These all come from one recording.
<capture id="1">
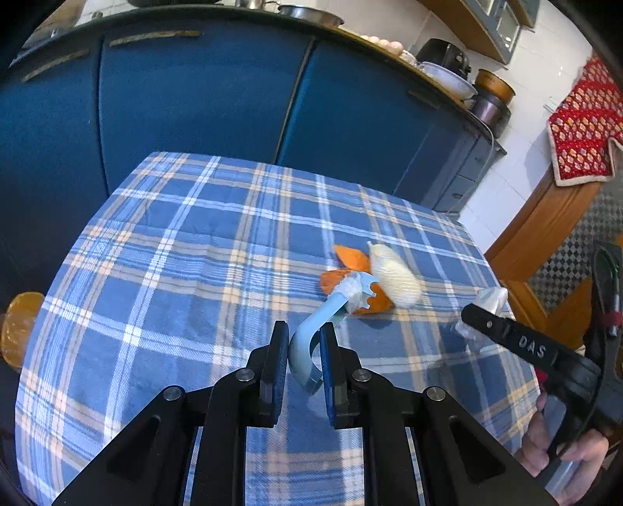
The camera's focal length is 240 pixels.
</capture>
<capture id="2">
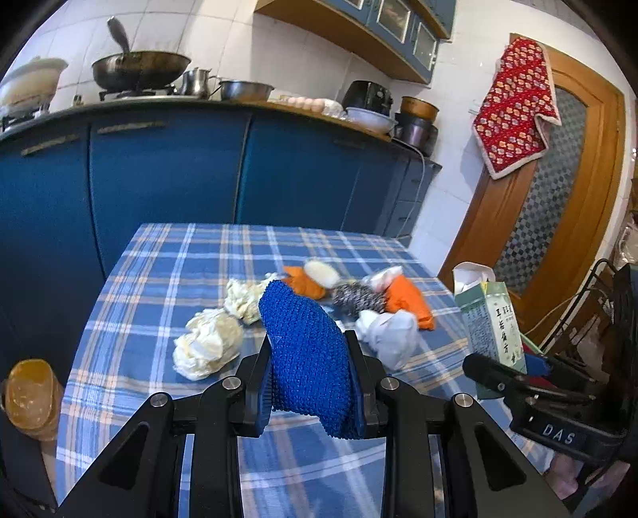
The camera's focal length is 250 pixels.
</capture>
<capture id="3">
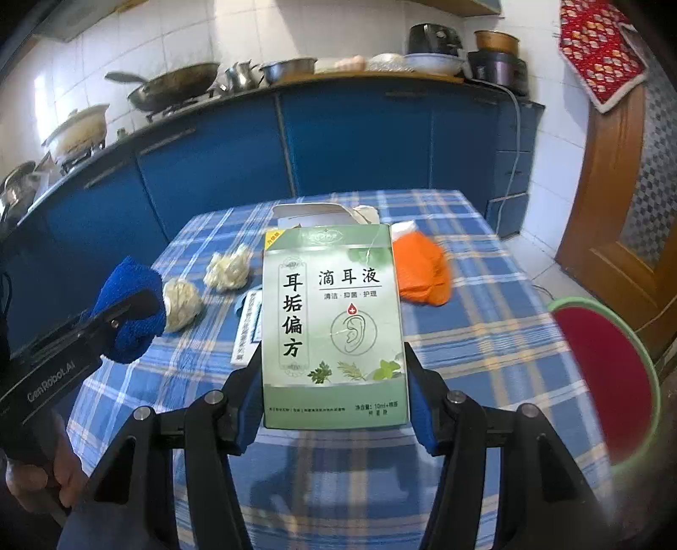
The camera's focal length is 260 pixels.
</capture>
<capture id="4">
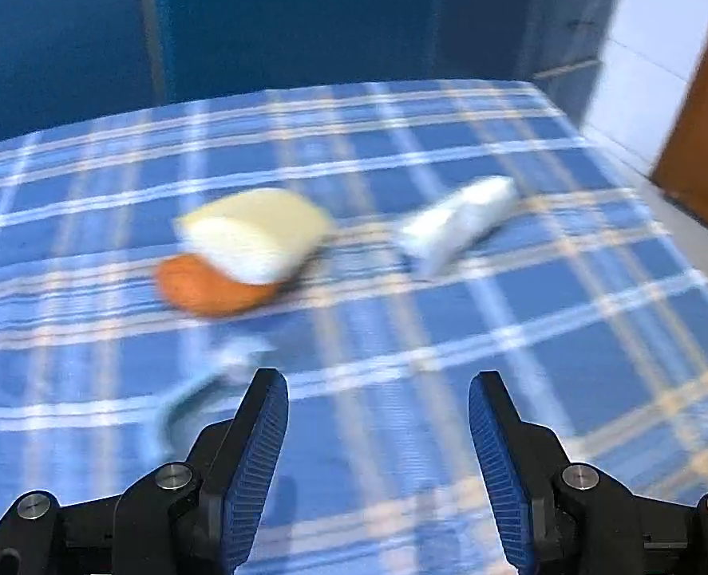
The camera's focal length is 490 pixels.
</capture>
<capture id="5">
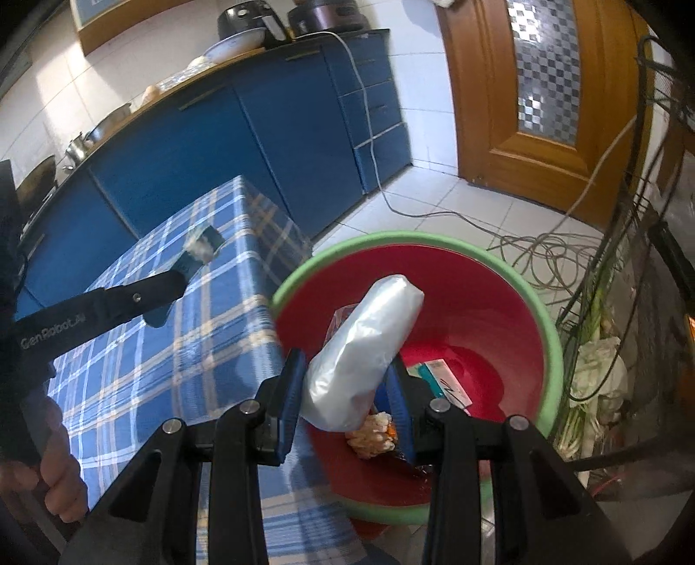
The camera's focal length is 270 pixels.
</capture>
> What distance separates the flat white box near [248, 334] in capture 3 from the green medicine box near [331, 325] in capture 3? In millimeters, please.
154 mm
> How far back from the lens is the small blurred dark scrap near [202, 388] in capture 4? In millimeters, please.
200 mm
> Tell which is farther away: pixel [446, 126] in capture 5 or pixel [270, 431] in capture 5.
Pixel [446, 126] in capture 5
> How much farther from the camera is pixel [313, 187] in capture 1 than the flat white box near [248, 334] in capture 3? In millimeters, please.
85 mm
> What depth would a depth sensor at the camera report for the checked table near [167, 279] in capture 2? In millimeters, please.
285 mm
